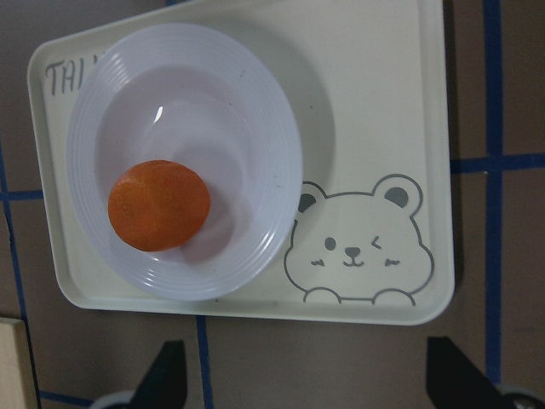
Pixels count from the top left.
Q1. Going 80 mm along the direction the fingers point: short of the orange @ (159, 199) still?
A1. Yep.

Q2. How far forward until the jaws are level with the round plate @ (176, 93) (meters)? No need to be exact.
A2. About 0.20 m, forward only.

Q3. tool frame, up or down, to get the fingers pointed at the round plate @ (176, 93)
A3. The gripper should go up.

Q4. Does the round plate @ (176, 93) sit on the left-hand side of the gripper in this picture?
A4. Yep.

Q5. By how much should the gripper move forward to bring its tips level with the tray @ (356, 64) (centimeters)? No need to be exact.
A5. The tray @ (356, 64): 15 cm.

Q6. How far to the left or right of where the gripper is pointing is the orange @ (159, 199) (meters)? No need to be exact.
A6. Approximately 0.10 m left.

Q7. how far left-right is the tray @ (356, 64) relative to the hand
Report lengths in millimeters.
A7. About 48 mm right, I think.

